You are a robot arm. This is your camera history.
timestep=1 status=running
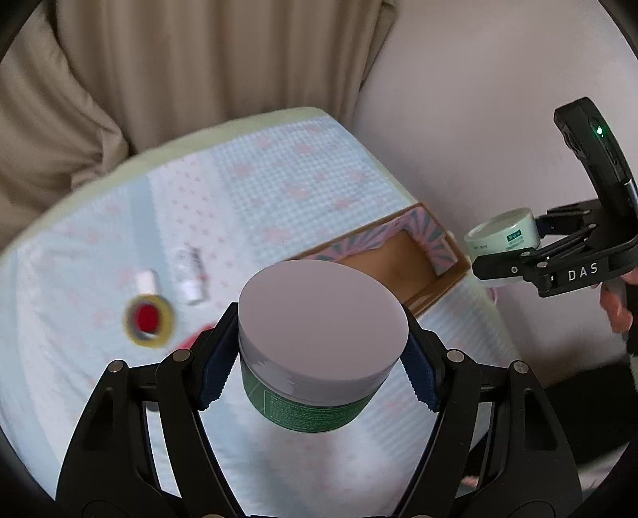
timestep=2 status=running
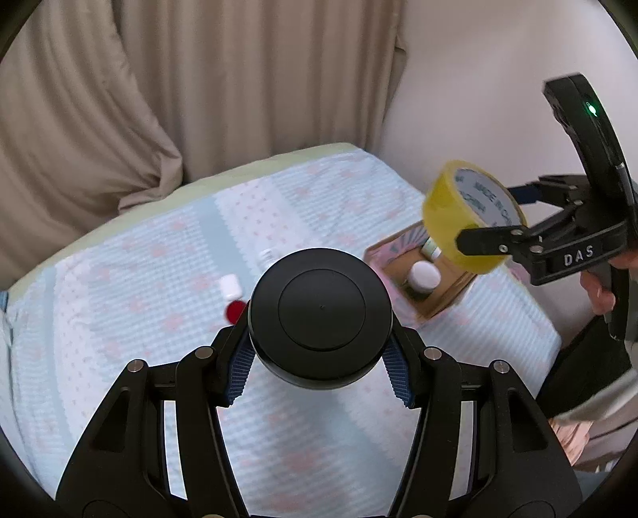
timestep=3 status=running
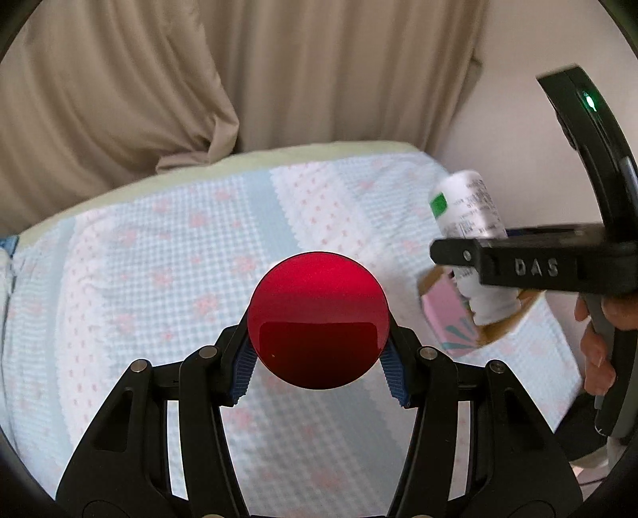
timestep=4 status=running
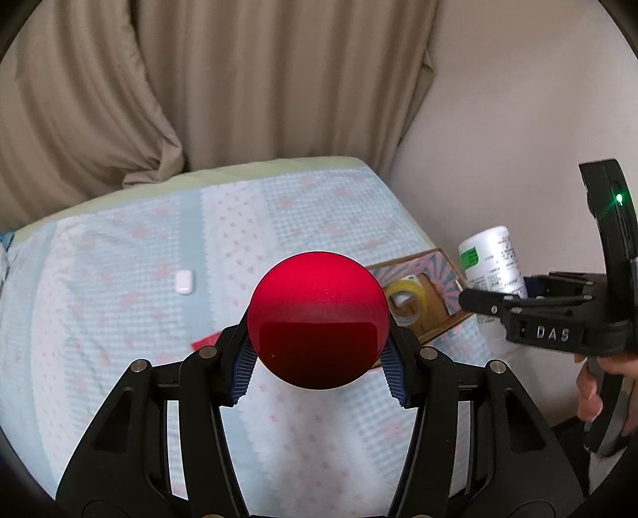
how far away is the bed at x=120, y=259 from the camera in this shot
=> About 0.474 m.
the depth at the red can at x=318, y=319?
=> About 0.080 m.
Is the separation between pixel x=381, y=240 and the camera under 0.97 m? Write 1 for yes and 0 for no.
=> 1
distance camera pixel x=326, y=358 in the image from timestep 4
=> About 0.077 m.
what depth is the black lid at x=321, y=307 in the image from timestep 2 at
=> About 0.082 m.
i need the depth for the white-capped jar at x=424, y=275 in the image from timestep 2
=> About 0.469 m.
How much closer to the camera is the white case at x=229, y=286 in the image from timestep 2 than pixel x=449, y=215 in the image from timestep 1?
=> 0.232 m.
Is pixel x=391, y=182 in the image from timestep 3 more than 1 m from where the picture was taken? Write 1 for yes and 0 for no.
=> 0
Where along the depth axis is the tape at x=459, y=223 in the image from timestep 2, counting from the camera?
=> About 0.148 m.
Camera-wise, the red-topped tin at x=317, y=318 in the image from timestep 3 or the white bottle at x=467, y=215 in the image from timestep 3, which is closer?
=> The red-topped tin.
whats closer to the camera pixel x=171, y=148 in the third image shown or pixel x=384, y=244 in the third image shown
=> Pixel x=384, y=244 in the third image shown.
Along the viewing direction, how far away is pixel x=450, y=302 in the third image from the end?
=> About 0.397 m.
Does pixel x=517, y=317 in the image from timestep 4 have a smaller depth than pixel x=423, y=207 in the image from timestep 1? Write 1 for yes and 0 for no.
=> 1
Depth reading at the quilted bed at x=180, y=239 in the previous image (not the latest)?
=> About 0.459 m.
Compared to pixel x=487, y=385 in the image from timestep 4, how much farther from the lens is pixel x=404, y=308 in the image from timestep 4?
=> About 0.437 m.
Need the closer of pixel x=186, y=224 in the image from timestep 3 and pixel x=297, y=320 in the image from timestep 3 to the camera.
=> Pixel x=297, y=320 in the image from timestep 3.
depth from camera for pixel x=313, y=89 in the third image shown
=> About 0.641 m.
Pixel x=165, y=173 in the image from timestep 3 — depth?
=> About 0.615 m.
